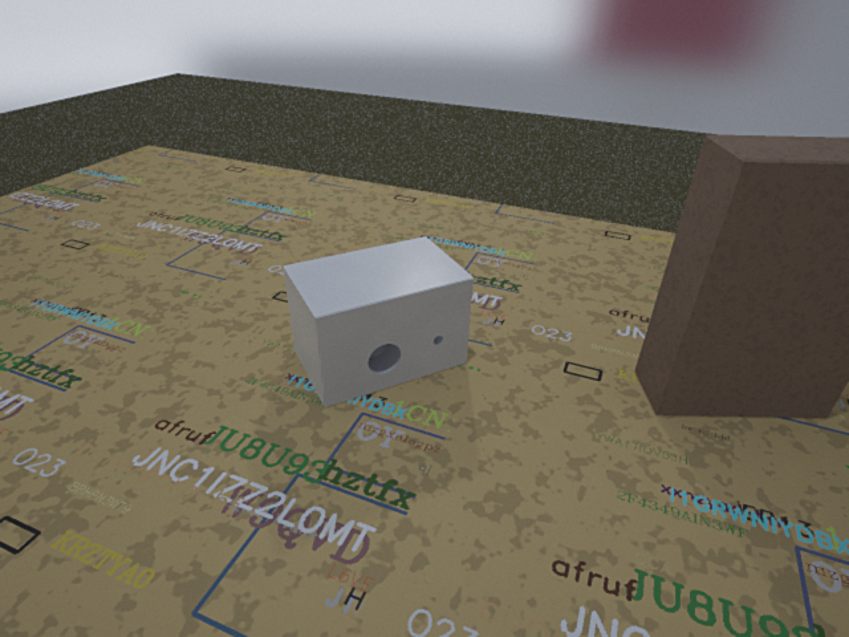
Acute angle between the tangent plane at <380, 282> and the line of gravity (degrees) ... 90
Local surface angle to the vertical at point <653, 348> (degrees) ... 0
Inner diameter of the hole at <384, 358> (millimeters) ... 16
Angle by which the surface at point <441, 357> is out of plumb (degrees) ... 0
